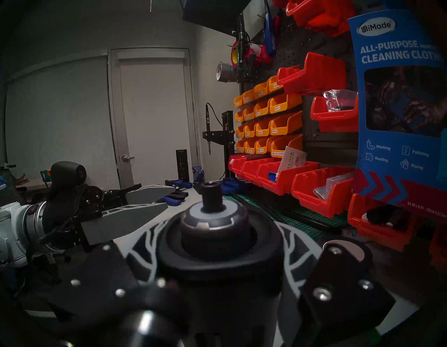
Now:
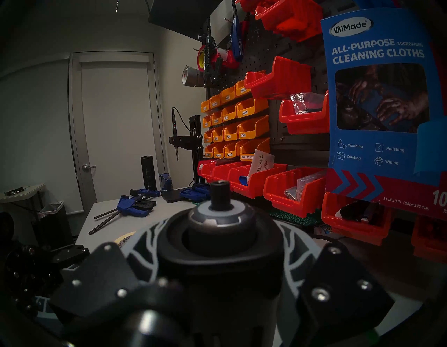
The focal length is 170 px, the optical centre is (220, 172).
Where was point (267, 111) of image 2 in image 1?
[300, 107]
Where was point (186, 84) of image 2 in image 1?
[220, 80]
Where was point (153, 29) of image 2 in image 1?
[187, 25]
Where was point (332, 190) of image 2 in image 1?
[358, 191]
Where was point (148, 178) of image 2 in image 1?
[182, 170]
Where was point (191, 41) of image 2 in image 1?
[225, 37]
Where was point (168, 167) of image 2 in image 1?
[201, 160]
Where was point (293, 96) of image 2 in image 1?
[326, 92]
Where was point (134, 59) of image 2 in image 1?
[170, 55]
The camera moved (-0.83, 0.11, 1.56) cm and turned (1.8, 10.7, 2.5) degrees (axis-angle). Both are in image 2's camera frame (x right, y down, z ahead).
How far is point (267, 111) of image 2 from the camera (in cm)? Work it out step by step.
In image 1: (300, 107)
Lens distortion: small
Corrected for the turn = (300, 107) rotated by (-1.8, -10.7, -2.5) degrees = (261, 114)
Disparity in x = 261 - 267 = -6 px, too small to triangulate
Depth by eye ~ 57.7 cm
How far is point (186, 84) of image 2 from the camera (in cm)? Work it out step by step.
In image 1: (220, 80)
Lens distortion: small
Corrected for the turn = (220, 80) rotated by (-1.8, -10.7, -2.5) degrees = (184, 86)
Disparity in x = 184 - 186 = -2 px, too small to triangulate
Depth by eye ~ 79.7 cm
